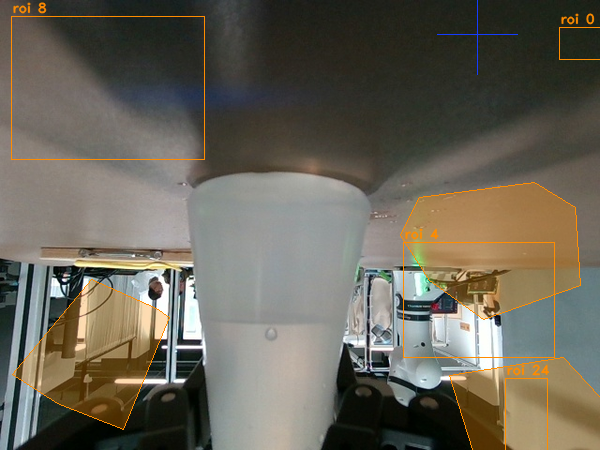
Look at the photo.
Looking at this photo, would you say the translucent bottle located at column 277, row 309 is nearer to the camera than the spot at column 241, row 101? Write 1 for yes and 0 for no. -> 0
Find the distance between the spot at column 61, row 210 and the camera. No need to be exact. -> Approx. 200 millimetres.
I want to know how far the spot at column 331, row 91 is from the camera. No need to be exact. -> Approx. 65 millimetres.
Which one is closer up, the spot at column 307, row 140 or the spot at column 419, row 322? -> The spot at column 307, row 140.
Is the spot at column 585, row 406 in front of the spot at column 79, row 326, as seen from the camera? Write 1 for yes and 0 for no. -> 0
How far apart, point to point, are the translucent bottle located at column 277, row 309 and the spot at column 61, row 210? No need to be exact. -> Approx. 158 millimetres.
